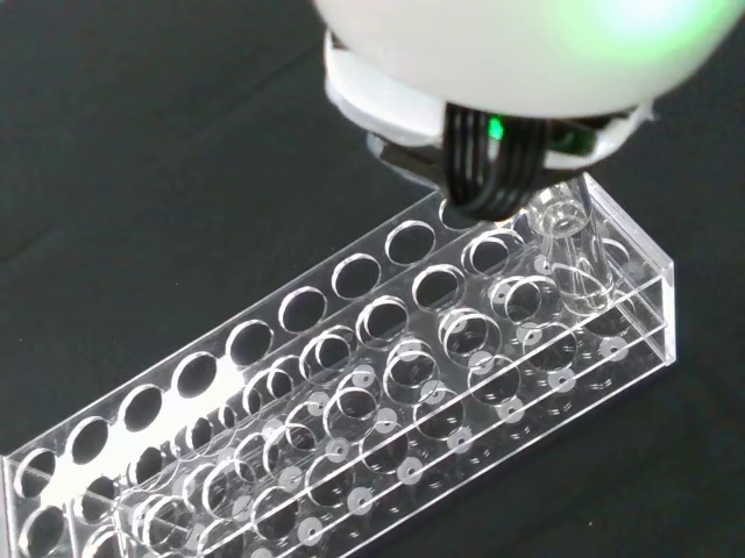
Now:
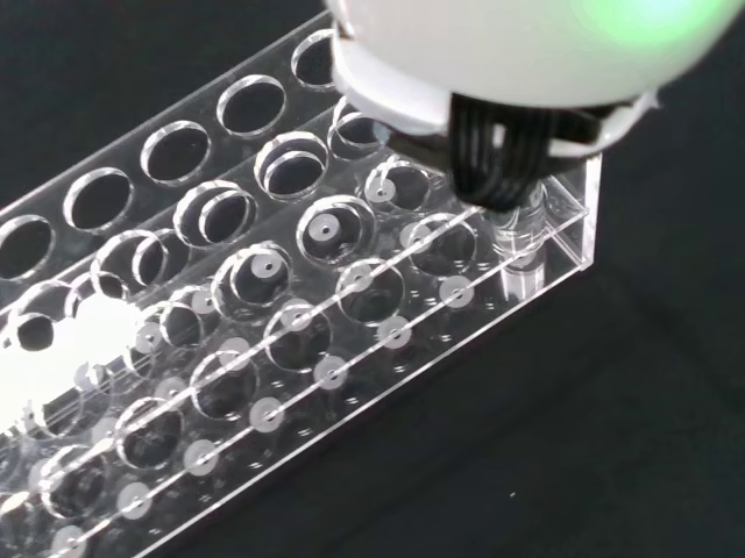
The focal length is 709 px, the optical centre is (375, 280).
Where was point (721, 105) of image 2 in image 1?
out of view
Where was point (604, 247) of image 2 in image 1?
[685, 346]
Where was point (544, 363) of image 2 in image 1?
[636, 440]
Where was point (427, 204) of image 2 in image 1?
[540, 315]
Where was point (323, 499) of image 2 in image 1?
[460, 543]
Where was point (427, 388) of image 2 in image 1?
[541, 458]
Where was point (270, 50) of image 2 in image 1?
[422, 205]
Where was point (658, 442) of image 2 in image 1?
[730, 507]
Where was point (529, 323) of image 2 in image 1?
[623, 407]
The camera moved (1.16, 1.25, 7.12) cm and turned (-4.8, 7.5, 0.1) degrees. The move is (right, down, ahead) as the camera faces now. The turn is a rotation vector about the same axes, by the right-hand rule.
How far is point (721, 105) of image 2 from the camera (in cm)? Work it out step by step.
Match in image 1: out of view, so can't triangulate
Depth by eye ≈ 23.8 cm
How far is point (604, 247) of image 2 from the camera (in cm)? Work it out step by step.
Match in image 1: (685, 346)
Lens distortion: small
Without the rotation = (685, 346) rotated by (4.8, -7.5, -0.1) degrees = (579, 284)
Parallax in y = 284 - 247 = 37 px
Pixels from centre = 284 - 280 = 4 px
Depth = (focal length × move down - pixels from centre × move ahead) / parallax = (709 × 1.25 - 4 × 7.12) / 37 = (886.25 - 28.48) / 37 = 857.77 / 37 = 23.2 cm
